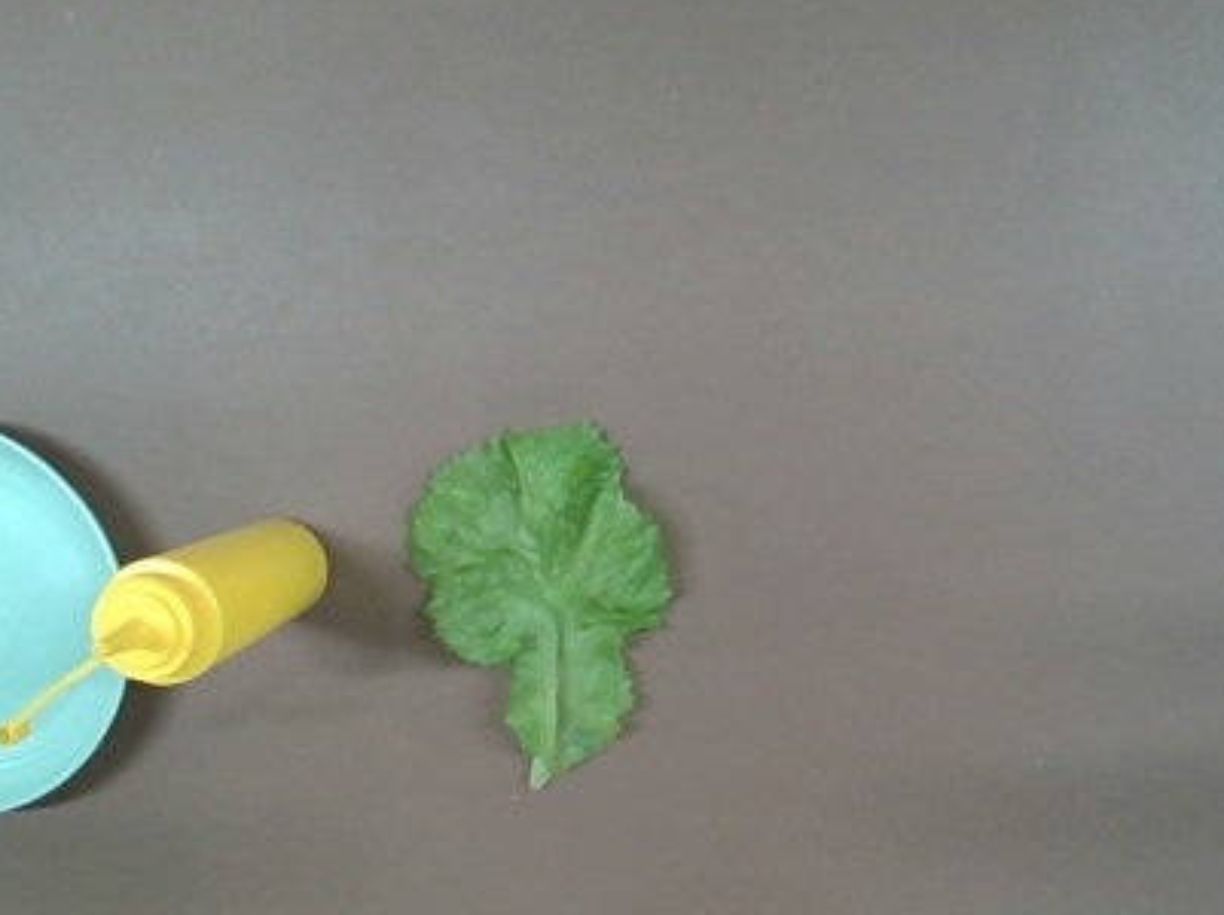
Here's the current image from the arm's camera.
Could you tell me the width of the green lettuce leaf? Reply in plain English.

Looks like 0.111 meters.

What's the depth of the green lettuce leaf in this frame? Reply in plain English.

It's 0.546 meters away.

